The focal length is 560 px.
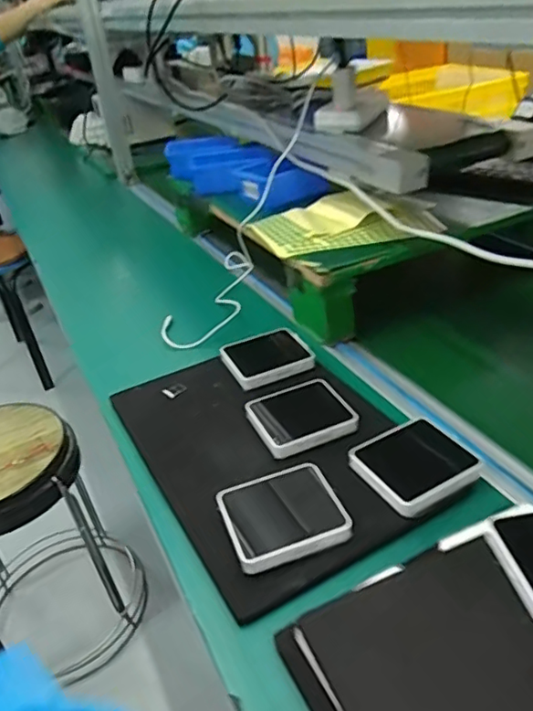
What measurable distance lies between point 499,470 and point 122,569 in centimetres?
102.0

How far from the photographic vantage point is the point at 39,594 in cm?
135.6

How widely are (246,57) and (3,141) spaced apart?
1.32m

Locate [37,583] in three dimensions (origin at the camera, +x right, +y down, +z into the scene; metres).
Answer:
(-0.558, 0.556, 1.375)

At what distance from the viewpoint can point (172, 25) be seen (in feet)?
2.96

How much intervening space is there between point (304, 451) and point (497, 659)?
0.825 feet

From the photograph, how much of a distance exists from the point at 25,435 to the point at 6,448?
0.127 ft

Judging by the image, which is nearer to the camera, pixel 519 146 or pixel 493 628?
pixel 493 628

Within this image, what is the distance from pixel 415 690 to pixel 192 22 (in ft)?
3.12

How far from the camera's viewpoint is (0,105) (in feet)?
8.20

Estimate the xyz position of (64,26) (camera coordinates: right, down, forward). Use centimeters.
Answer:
(-68.5, -111.4, 190.7)

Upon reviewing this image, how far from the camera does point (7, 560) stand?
1310 millimetres

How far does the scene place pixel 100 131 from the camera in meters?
1.79

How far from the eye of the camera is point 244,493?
527mm

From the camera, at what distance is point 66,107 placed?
7.247 feet

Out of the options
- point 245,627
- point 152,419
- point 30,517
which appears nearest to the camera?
point 245,627

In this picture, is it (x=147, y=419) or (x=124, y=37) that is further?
(x=124, y=37)

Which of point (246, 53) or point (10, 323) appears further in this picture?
point (10, 323)

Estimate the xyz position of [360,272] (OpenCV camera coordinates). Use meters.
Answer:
(0.120, -0.105, 0.715)

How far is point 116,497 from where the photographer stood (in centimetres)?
149.9

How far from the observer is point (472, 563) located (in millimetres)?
420

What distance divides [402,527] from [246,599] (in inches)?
5.76

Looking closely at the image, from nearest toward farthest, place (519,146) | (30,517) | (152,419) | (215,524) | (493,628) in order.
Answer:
(493,628)
(215,524)
(152,419)
(519,146)
(30,517)
